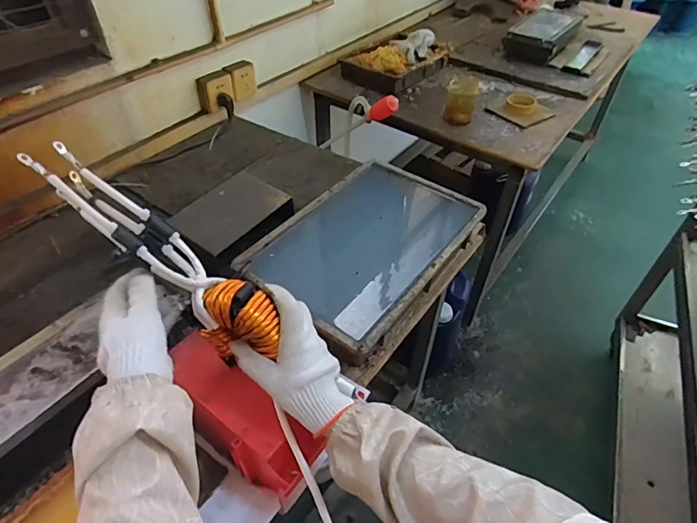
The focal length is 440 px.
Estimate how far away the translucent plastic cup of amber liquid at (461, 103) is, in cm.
129.6
